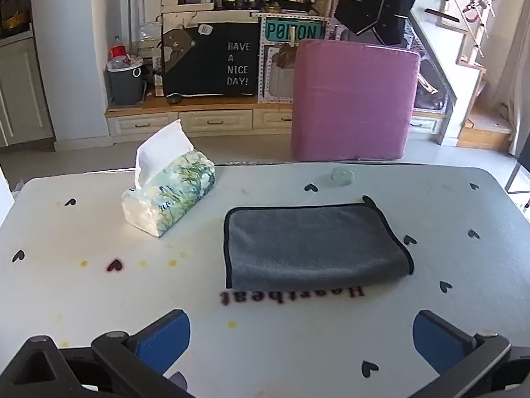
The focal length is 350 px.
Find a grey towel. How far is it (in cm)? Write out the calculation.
Position in the image: (314, 244)
Edge pixels: (224, 257), (402, 243)
Apparent size = sqrt((402 - 224)^2 + (257 - 243)^2) = 179 px
Real size: about 29.6 cm
Distance from the camera = focal length * real size / apparent size = 350 * 29.6 / 179 = 57.9 cm
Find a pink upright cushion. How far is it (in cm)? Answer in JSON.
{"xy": [354, 101], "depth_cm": 193.4}
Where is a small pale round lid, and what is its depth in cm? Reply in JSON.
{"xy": [341, 176], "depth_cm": 73.7}
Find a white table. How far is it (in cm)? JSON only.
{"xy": [68, 289], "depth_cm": 46.5}
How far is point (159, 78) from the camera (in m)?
1.993
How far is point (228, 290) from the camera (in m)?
0.511
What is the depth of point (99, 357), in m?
0.081
